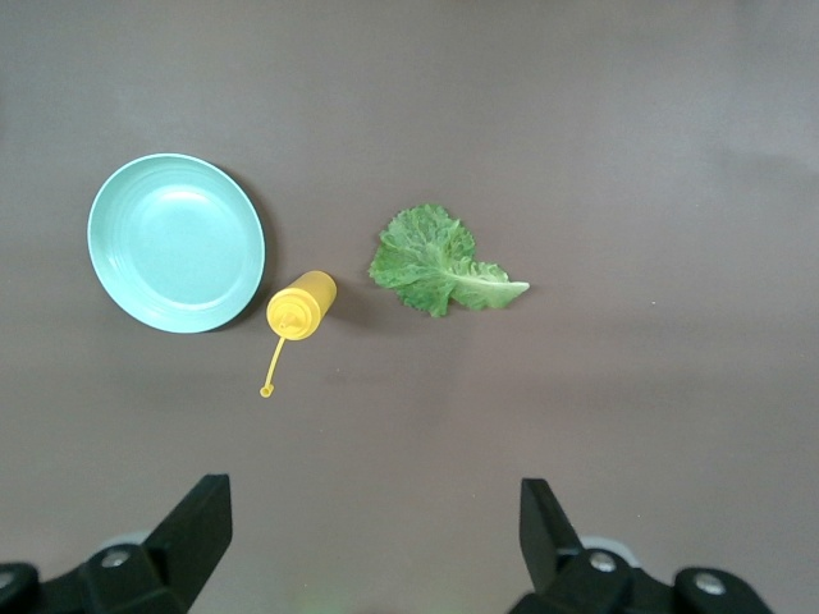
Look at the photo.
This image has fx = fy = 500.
**Question:** How far across, left or right, is the yellow squeeze bottle from the jaws? Answer in a sentence.
**Answer:** The left-right offset of the yellow squeeze bottle with respect to the end effector is 0.09 m left.

**Question:** In the gripper's own frame, where vertically is the green lettuce leaf compared with the gripper's line of pointing? Answer in a sentence.
**Answer:** In end-effector coordinates, the vertical delta from the gripper's pointing axis to the green lettuce leaf is 0.07 m up.

**Question:** How far should you strafe to line up with the green lettuce leaf? Answer in a sentence.
**Answer:** The left/right gap between the gripper fingers and the green lettuce leaf measures 0.05 m right.

